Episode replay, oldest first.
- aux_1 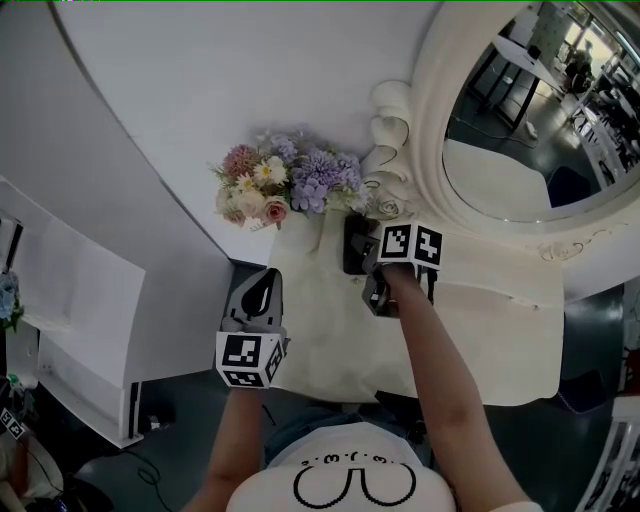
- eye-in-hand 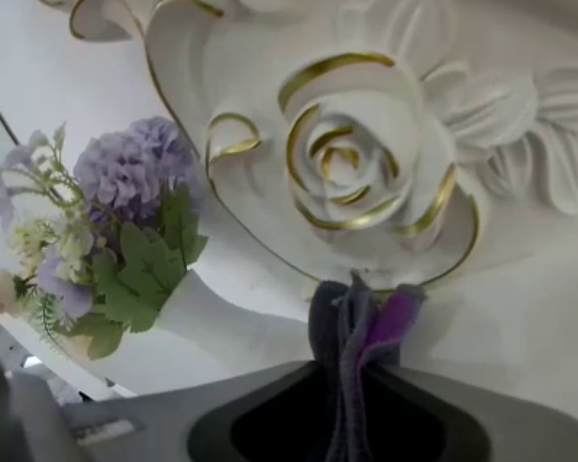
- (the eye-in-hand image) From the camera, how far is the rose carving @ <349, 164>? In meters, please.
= 0.064
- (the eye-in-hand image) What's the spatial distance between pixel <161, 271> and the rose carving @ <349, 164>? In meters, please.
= 0.153
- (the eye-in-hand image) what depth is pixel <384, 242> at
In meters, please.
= 0.100
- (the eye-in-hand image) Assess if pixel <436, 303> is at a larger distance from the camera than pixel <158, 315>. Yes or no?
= no
